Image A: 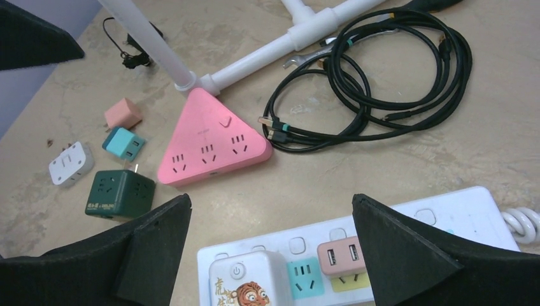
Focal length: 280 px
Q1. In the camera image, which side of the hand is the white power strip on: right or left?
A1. Right

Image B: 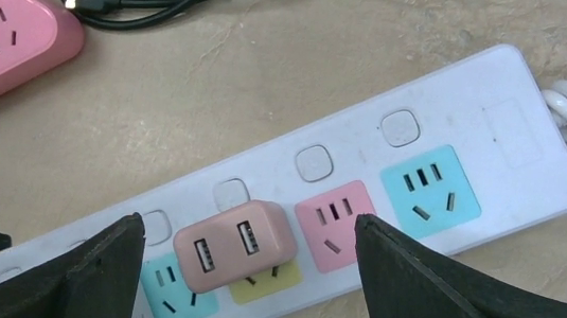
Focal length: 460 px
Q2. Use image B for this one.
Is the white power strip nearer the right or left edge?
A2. Right

